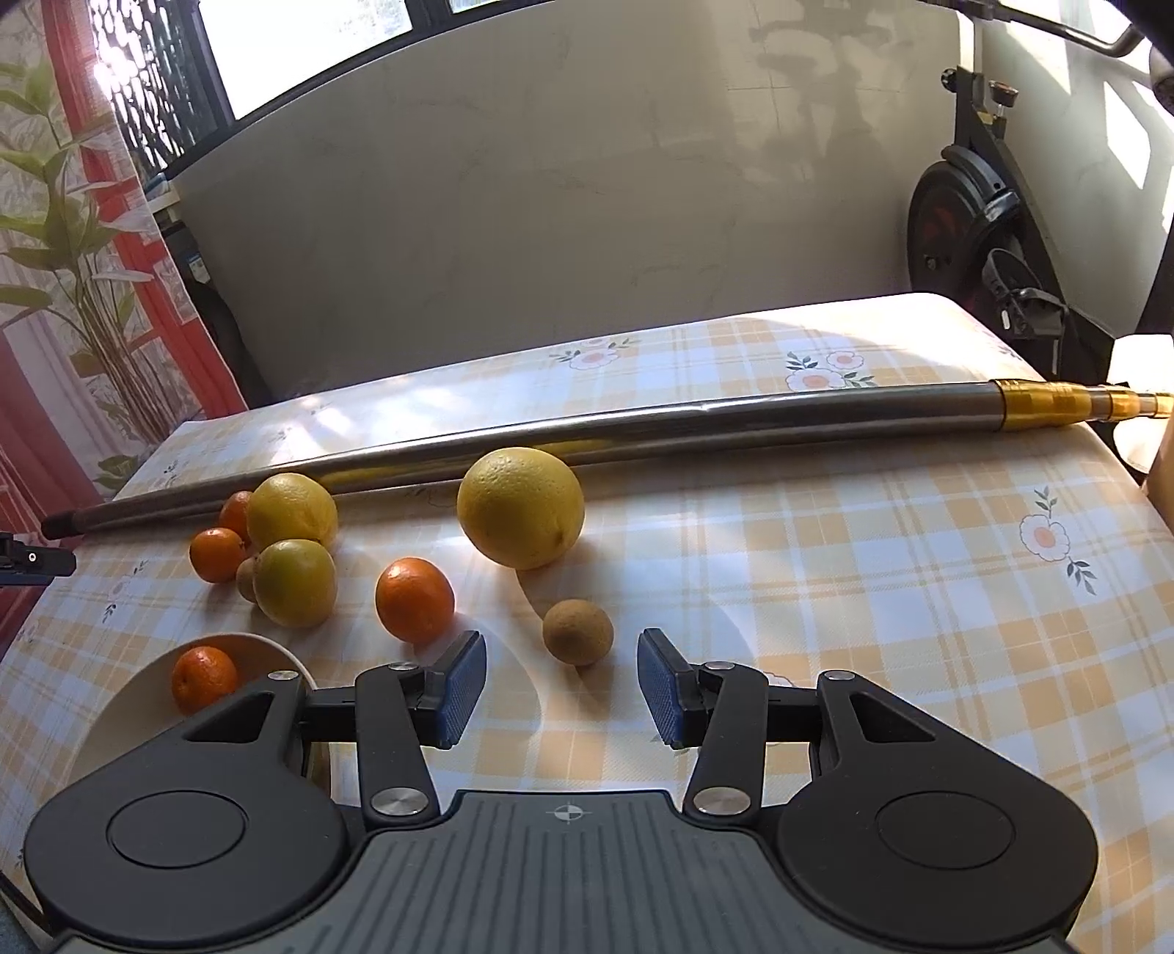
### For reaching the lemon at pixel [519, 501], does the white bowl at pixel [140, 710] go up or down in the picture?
up

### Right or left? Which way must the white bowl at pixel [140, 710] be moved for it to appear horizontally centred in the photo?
right

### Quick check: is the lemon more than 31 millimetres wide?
yes

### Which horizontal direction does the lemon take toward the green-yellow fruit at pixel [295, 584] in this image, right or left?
left

